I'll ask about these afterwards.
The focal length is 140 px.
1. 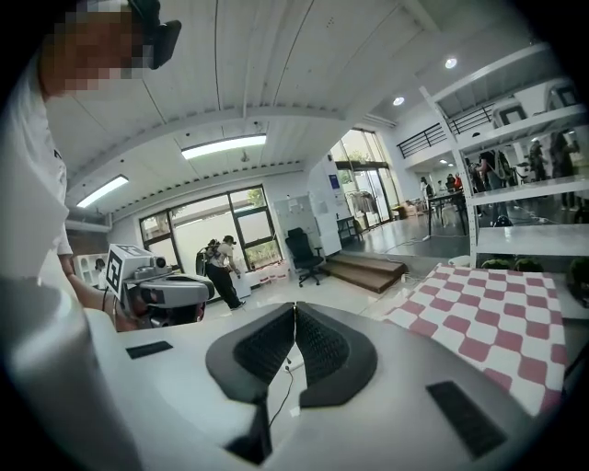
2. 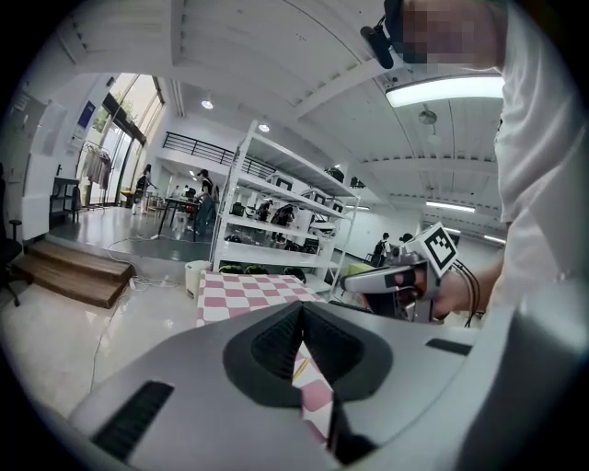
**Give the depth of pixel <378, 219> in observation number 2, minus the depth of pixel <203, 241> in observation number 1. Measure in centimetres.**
196 centimetres.

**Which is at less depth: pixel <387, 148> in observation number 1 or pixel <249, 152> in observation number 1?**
Pixel <249, 152> in observation number 1.

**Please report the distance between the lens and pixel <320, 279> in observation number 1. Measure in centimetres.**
281 centimetres.

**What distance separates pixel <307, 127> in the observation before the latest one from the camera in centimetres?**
218 centimetres.

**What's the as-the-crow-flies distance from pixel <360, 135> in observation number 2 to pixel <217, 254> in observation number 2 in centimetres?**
277 centimetres.

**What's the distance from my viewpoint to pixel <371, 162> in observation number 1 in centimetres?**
500 centimetres.

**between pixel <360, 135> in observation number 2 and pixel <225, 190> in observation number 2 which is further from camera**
Pixel <360, 135> in observation number 2.

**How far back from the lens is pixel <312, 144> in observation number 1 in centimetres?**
285 centimetres.

